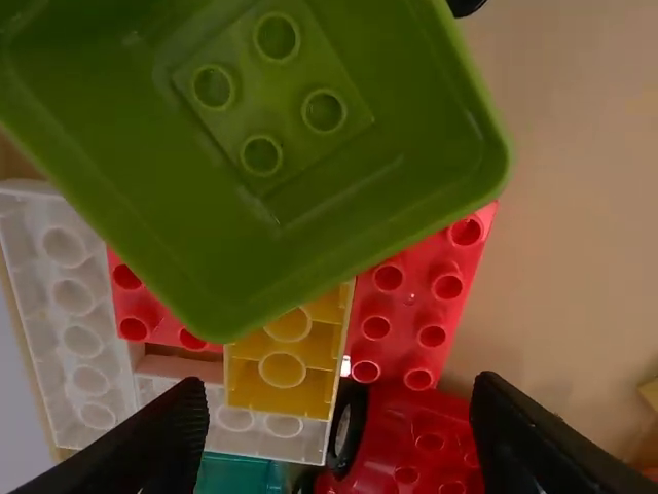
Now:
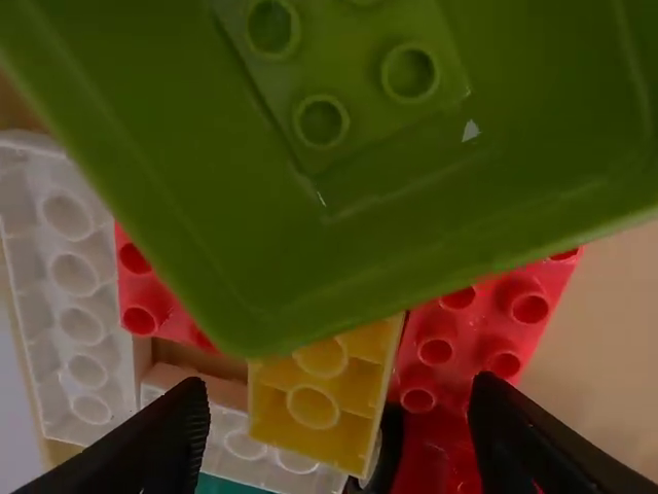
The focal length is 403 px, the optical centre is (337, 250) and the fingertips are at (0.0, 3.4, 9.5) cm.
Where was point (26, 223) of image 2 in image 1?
[27, 257]
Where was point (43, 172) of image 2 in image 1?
[41, 212]
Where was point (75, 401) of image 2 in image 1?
[82, 410]
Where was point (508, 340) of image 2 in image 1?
[433, 314]
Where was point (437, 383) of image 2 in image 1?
[380, 355]
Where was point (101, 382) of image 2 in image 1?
[103, 389]
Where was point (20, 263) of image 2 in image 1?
[25, 293]
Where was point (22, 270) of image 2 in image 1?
[27, 298]
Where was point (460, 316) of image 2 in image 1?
[392, 297]
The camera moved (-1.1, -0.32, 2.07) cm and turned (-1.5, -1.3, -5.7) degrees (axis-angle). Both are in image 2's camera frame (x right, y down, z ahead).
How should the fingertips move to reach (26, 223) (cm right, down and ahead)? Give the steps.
Match in image 1: (27, 257)
Lens distortion: small
Corrected for the turn = (27, 257) rotated by (1.5, 1.3, 5.7) degrees = (42, 217)
Disparity in x = 42 - 26 = 16 px
Pixels from centre = 42 - 337 = -295 px
Depth = (focal length * move right - pixels from centre * move ahead) / disparity = (403 * (-1.1) - (-295) * 2.07) / 16 = (-443.3 - (-610.65)) / 16 = 167.35 / 16 = 10.5 cm
Right of the camera = (x - centre x) * depth / focal length = (26 - 337) * 10.5 / 403 = -8.1 cm
Down from the camera = (y - centre y) * depth / focal length = (223 - 250) * 10.5 / 403 = -0.7 cm
Offset = (right, down, depth) - fingertips = (-8.1, -0.7, 10.5) - (0.0, 3.4, 9.5) = (-8.1, -4.1, 1.0) cm
Would closing now pinch that exact spot? no
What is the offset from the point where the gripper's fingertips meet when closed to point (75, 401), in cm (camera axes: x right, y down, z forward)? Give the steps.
Match in image 1: (82, 410)
Lens distortion: small
Corrected for the turn = (82, 410) rotated by (1.5, 1.3, 5.7) degrees = (83, 371)
Disparity in y = 371 - 401 = -30 px
Pixels from centre = 371 - 250 = 121 px
Depth = (focal length * move down - pixels from centre * move ahead) / disparity = (403 * (-0.32) - 121 * 2.07) / (-30) = (-128.96 - 250.47) / (-30) = -379.43 / (-30) = 12.6 cm
Right of the camera = (x - centre x) * depth / focal length = (75 - 337) * 12.6 / 403 = -8.2 cm
Down from the camera = (y - centre y) * depth / focal length = (401 - 250) * 12.6 / 403 = 4.7 cm
Offset = (right, down, depth) - fingertips = (-8.2, 4.7, 12.6) - (0.0, 3.4, 9.5) = (-8.2, 1.3, 3.1) cm
Would closing now pinch that exact spot? no
